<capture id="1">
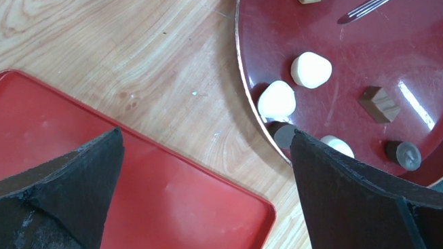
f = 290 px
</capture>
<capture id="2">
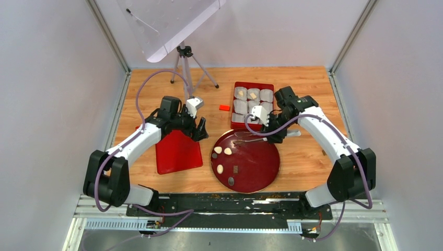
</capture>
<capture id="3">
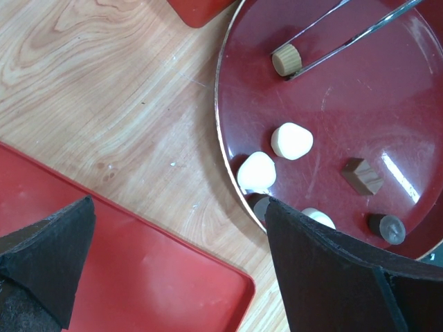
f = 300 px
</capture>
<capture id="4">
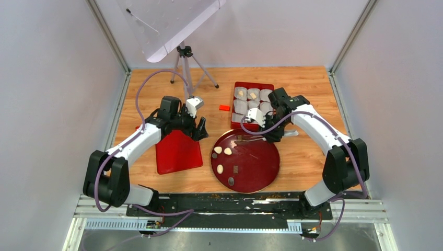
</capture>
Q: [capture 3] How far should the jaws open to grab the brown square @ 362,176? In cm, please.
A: 2.4 cm or so.
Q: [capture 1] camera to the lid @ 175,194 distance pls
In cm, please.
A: 24.4 cm, roughly.
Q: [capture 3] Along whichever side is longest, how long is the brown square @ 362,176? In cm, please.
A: 3.8 cm.
